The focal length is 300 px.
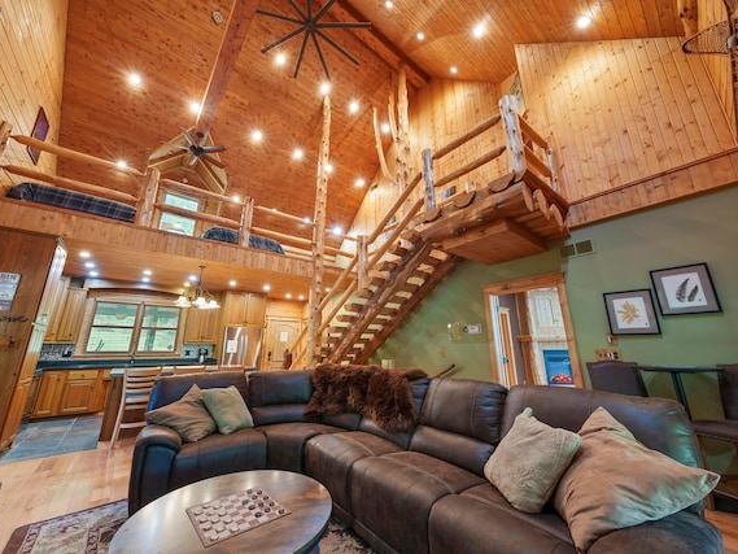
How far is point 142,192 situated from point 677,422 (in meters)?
6.06

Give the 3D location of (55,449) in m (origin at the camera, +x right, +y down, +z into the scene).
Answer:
(-3.83, 2.10, 3.65)

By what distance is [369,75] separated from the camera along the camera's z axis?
737cm

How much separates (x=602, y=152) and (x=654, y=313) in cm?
190

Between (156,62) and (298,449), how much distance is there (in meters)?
7.47

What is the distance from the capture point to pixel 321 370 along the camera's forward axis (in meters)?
3.60

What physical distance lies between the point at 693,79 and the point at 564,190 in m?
1.41

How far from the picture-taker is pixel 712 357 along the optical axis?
275cm

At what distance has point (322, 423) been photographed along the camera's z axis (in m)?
3.25

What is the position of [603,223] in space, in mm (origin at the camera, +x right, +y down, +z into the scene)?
(2651, -603, 3496)

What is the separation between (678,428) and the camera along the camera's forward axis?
148 centimetres

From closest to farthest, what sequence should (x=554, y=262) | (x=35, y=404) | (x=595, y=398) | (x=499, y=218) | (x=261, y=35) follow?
1. (x=595, y=398)
2. (x=499, y=218)
3. (x=554, y=262)
4. (x=35, y=404)
5. (x=261, y=35)

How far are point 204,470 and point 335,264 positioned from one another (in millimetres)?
6629

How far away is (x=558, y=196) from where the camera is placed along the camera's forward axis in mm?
3341

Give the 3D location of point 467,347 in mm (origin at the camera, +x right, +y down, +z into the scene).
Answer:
(1424, 1017, 4454)

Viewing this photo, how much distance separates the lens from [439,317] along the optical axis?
4.86 meters

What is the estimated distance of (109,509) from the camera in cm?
237

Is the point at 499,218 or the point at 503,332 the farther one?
the point at 503,332

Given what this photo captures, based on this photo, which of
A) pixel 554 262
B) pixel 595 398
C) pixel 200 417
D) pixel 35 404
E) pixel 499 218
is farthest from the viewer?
pixel 35 404

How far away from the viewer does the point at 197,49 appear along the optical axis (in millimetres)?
5997

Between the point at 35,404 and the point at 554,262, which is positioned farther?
the point at 35,404

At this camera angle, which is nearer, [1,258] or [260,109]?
[1,258]

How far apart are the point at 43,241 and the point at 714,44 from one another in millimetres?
6409
